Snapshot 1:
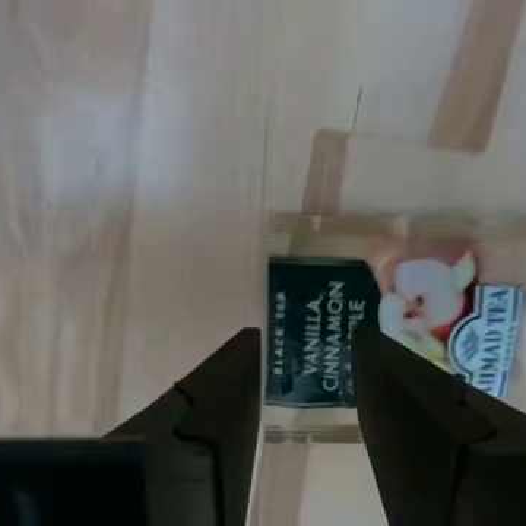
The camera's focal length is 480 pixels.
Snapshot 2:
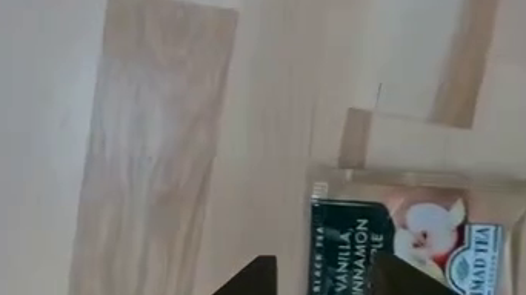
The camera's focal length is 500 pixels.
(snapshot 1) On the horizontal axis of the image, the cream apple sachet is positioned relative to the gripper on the right.
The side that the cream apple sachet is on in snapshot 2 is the right.
